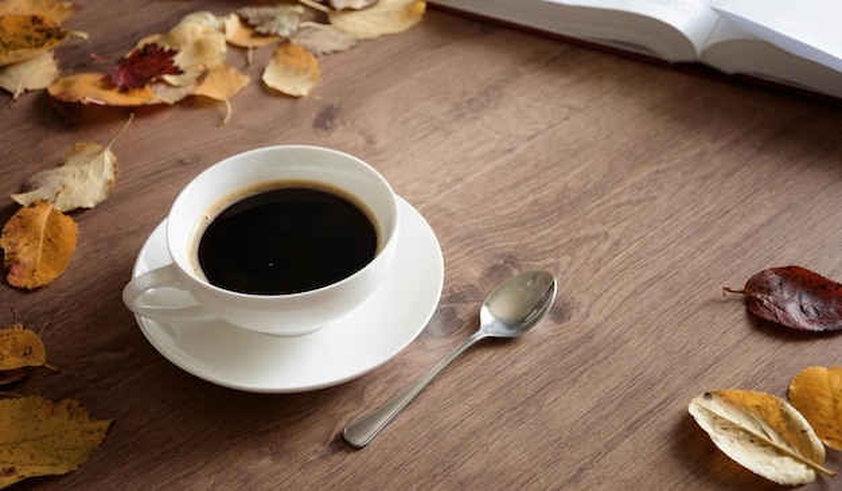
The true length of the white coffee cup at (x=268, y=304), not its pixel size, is 13.6 cm.
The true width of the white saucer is 13.0 cm.
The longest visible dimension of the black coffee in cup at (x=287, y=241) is 8.5 cm.
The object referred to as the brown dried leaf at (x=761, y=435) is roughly 7.0 cm long.
